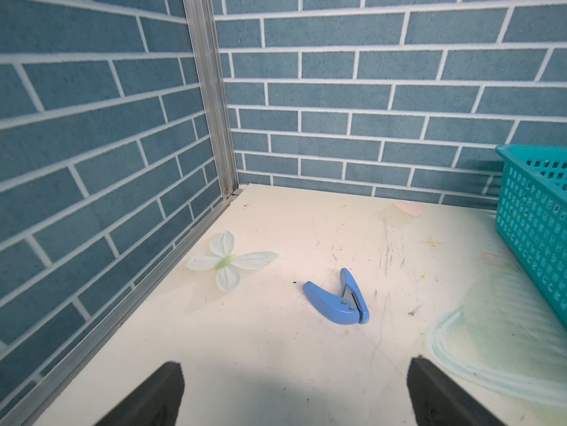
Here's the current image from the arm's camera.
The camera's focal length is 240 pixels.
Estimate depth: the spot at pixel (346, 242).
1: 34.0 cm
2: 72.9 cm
1

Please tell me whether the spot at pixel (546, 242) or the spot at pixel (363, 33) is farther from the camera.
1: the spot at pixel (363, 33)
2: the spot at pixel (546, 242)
1

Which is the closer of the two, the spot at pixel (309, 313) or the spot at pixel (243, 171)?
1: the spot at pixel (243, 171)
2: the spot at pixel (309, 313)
2

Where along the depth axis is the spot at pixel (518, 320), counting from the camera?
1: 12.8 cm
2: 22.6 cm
2

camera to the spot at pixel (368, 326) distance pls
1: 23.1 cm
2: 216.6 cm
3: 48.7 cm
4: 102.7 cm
1

